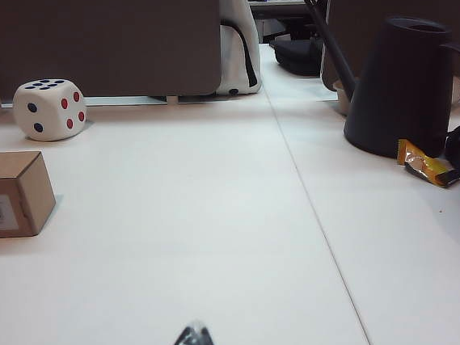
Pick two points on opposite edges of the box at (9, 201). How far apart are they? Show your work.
True span ≈ 8.8 cm
Opposite edges: (8, 152), (11, 236)
Apparent span = √((11 - 8)² + (236 - 152)²) = 84 px
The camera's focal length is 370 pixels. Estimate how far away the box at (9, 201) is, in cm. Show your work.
Distance from the camera = focal length × true span / apparent span = 370 × 8.8 / 84 = 38.8 cm
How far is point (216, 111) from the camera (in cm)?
72.2
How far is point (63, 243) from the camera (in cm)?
36.6
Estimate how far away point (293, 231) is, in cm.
37.7
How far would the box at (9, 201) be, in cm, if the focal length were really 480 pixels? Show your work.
Distance from the camera = focal length × true span / apparent span = 480 × 8.8 / 84 = 50.3 cm
